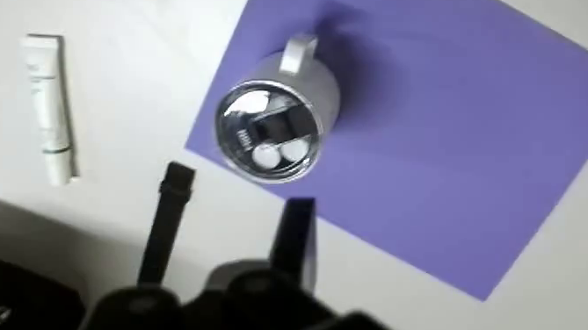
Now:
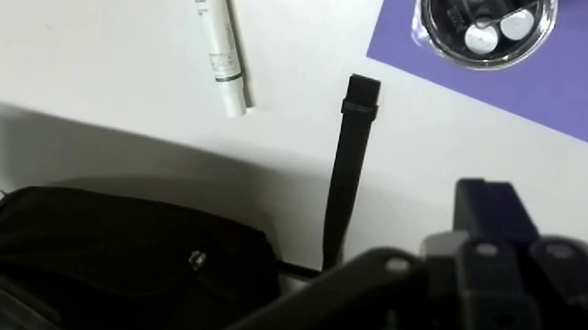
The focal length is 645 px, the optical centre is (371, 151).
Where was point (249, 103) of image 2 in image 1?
[74, 173]
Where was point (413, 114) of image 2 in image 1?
[223, 200]
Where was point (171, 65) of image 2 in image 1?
[3, 130]
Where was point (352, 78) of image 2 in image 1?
[171, 164]
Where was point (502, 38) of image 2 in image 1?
[283, 158]
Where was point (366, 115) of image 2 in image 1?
[181, 197]
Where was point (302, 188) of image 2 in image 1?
[118, 254]
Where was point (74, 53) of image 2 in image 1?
out of view
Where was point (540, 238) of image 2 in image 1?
on the gripper
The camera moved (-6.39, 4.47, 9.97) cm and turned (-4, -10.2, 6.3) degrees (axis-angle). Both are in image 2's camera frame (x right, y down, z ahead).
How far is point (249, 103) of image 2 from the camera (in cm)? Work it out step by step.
Same point in image 1: (74, 173)
Lens distortion: small
Corrected for the turn = (74, 173) rotated by (4, 10.2, -6.3) degrees = (206, 152)
Parallax in y = 152 − 103 = 49 px
Pixels from centre = 152 − 151 = 1 px
Depth = (focal length × move down − pixels from centre × move ahead) ÷ parallax = (645 × 4.47 − 1 × 9.97) ÷ 49 = (2883.15 − 9.97) ÷ 49 = 2873.18 ÷ 49 = 58.6 cm
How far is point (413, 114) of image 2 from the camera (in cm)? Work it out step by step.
Same point in image 1: (223, 200)
Lens distortion: small
Corrected for the turn = (223, 200) rotated by (4, 10.2, -6.3) degrees = (344, 164)
Parallax in x = 344 − 413 = -69 px
Pixels from centre = 344 − 371 = -27 px
Depth = (focal length × move right − pixels from centre × move ahead) ÷ parallax = (645 × (-6.39) − (-27) × 9.97) ÷ (-69) = (-4121.55 − (-269.19)) ÷ (-69) = -3852.36 ÷ (-69) = 55.8 cm
